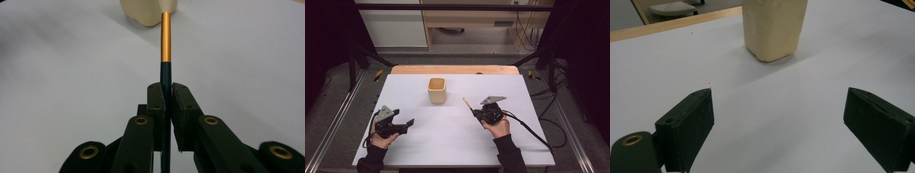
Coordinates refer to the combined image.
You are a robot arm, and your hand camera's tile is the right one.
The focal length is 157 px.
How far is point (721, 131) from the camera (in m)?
0.187
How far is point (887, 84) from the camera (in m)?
0.250
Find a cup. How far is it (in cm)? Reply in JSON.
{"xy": [773, 27], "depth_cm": 22.1}
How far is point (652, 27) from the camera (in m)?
0.382
